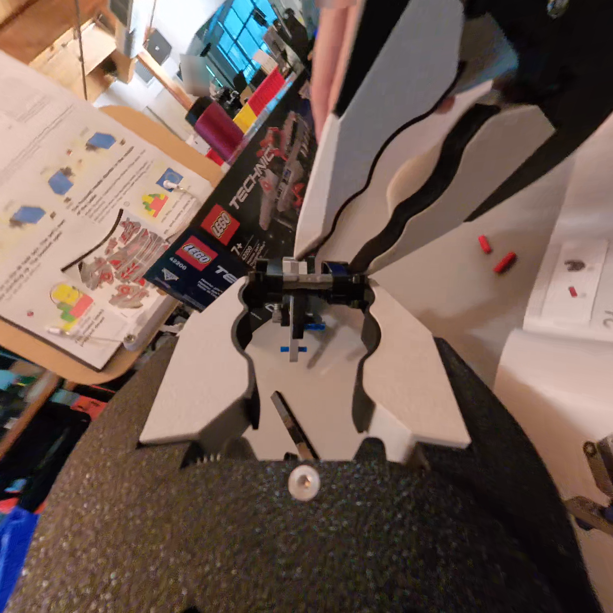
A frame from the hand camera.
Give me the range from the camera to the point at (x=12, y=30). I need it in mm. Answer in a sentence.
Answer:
The distance between the lens and the point at (x=12, y=30) is 3496 mm.
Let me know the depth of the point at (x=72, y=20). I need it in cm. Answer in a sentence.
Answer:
In this image, the depth of the point at (x=72, y=20) is roughly 383.3 cm.
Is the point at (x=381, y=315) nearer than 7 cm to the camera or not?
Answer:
no
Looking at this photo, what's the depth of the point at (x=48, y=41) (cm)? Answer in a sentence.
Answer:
Along the camera's viewing axis, the point at (x=48, y=41) is 372.5 cm out.
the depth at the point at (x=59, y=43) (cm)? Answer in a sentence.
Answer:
The distance from the camera to the point at (x=59, y=43) is 399.5 cm.
